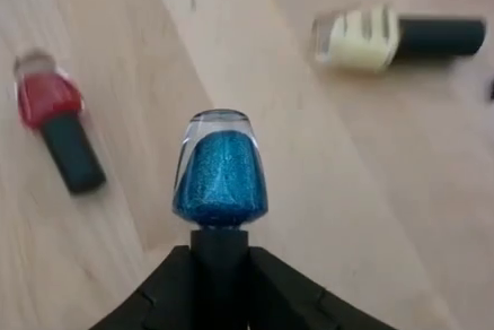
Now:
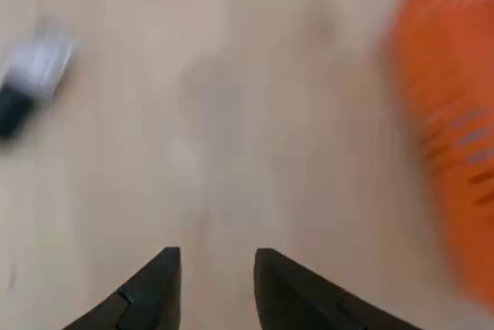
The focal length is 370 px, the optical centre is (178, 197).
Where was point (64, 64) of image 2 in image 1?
out of view
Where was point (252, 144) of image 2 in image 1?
out of view
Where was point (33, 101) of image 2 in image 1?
out of view
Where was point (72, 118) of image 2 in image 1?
out of view
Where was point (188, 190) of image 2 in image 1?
out of view
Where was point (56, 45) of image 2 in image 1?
out of view
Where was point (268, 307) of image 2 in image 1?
on the gripper
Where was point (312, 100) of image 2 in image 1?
out of view
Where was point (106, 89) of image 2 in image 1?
out of view
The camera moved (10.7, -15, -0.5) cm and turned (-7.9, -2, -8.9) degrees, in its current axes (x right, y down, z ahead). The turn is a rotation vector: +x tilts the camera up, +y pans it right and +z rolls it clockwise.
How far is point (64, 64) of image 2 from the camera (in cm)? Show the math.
In image 1: out of view, so can't triangulate
Depth by eye ≈ 17.2 cm
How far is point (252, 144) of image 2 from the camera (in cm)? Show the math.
In image 1: out of view, so can't triangulate
Depth by eye ≈ 16.1 cm
